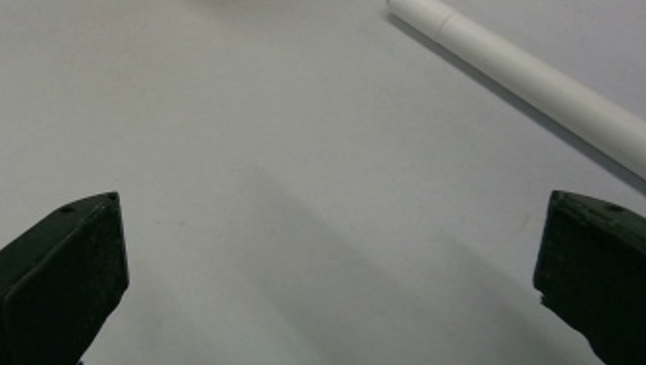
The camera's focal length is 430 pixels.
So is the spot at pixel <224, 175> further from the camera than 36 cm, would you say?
No
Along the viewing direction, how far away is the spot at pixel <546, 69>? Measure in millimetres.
143
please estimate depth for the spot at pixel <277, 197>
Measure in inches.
5.6
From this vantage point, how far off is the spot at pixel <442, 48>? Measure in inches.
6.4
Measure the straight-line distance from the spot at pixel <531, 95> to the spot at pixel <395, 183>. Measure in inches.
2.1
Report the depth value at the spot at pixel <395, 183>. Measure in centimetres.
13.9
